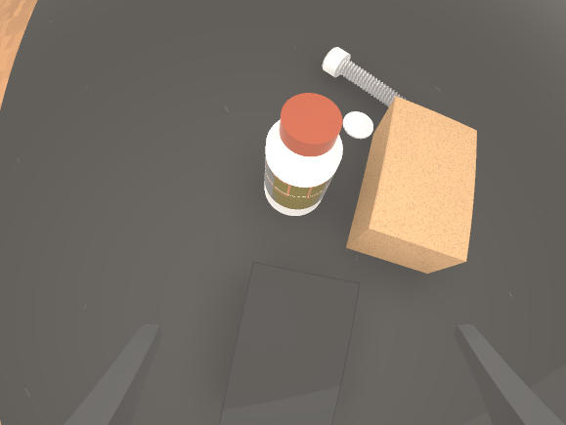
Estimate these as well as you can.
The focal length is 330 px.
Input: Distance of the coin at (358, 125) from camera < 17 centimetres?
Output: no
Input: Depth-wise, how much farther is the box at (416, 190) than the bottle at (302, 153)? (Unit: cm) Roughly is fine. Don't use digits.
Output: three centimetres
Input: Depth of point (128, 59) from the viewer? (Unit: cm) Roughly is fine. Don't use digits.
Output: twenty-seven centimetres
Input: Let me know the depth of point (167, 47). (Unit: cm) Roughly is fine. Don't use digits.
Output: twenty-eight centimetres
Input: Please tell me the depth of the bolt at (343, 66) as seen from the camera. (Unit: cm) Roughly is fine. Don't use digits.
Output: twenty-six centimetres
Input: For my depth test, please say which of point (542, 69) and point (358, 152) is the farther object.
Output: point (542, 69)
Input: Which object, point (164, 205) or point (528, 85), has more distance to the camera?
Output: point (528, 85)
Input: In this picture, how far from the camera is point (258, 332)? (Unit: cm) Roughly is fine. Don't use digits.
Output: fifteen centimetres
